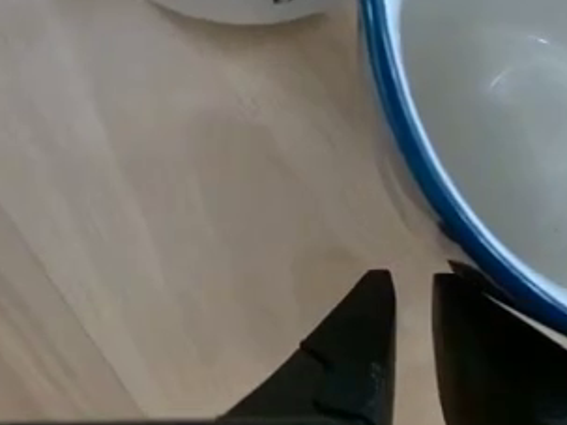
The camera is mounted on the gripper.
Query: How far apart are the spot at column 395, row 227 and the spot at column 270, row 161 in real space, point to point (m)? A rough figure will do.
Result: Roughly 0.04m.
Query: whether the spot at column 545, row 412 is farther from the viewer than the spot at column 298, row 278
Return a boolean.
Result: False
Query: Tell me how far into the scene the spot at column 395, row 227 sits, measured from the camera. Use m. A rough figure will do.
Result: Maybe 0.17m.
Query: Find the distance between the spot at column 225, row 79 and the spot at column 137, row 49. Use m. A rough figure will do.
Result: I'd say 0.03m.
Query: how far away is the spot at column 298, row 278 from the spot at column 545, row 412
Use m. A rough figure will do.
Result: It's about 0.11m.
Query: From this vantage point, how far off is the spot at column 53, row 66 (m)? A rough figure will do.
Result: Close to 0.18m.
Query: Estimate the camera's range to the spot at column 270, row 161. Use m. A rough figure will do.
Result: Depth: 0.17m.
